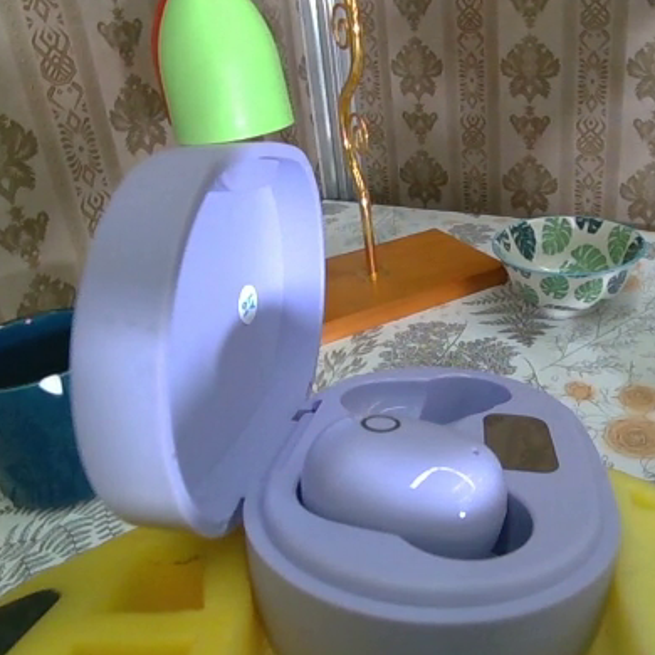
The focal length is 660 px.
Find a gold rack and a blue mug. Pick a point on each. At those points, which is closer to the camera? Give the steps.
Gold rack: pixel (355, 56), depth ≈ 49.2 cm
Blue mug: pixel (9, 415), depth ≈ 32.8 cm
Depths: 32.8 < 49.2
Answer: blue mug
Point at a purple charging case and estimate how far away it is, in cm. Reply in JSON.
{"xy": [437, 575], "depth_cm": 5.4}
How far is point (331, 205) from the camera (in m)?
0.83
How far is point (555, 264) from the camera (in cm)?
58.0
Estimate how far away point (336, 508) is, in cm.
6.3
